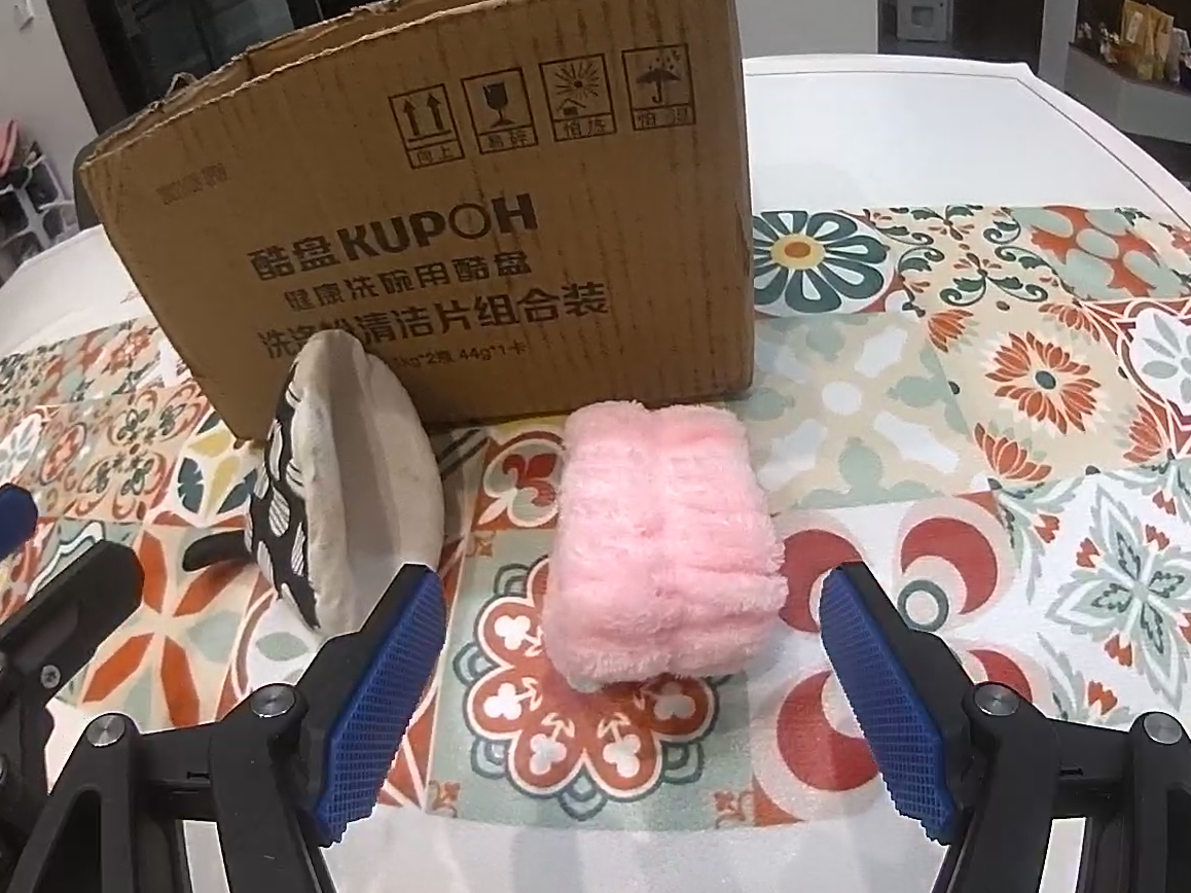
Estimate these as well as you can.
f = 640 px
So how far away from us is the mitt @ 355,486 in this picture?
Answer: roughly 0.177 m
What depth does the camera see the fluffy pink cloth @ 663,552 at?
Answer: roughly 0.139 m
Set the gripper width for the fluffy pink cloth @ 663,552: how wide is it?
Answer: roughly 0.054 m
